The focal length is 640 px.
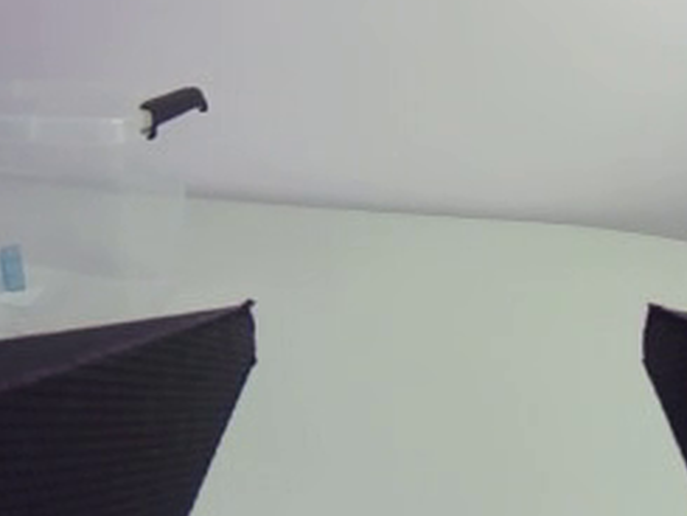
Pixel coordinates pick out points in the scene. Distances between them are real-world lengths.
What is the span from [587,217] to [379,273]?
0.334 m

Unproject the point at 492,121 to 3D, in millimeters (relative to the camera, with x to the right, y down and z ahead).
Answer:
(183, -168, 762)

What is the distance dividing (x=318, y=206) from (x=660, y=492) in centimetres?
59.6

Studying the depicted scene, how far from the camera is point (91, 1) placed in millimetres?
771

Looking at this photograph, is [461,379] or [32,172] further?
[461,379]

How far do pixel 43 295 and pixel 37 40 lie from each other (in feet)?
1.727

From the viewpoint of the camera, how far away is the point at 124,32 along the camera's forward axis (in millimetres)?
782

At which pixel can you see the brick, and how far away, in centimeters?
(15, 265), 43.7 centimeters

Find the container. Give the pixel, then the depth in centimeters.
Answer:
(37, 197), 40.8 centimeters

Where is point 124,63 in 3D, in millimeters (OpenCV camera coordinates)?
(-302, -249, 798)

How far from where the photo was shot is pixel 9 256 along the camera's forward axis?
43.3cm

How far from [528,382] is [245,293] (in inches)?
10.37

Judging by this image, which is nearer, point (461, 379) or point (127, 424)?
point (127, 424)

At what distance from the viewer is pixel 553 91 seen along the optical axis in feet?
2.413

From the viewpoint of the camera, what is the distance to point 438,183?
0.802 metres

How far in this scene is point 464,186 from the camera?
0.799m

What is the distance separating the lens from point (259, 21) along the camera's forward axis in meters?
0.753

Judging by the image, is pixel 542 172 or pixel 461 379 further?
pixel 542 172

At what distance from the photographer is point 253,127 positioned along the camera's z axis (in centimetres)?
80.7
